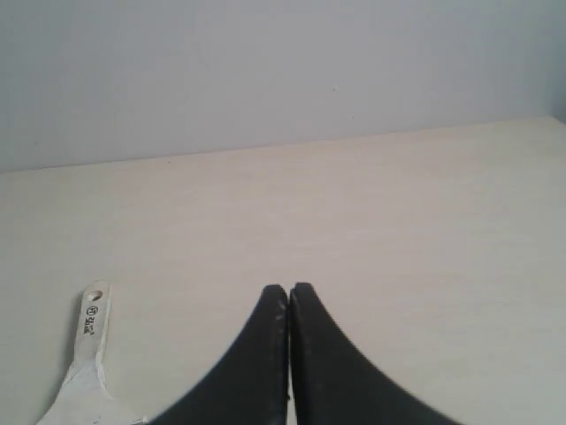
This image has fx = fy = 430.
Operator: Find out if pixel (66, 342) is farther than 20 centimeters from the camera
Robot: Yes
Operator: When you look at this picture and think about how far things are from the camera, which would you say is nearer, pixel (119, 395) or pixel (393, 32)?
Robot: Pixel (119, 395)
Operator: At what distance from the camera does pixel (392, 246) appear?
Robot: 45.0 centimeters
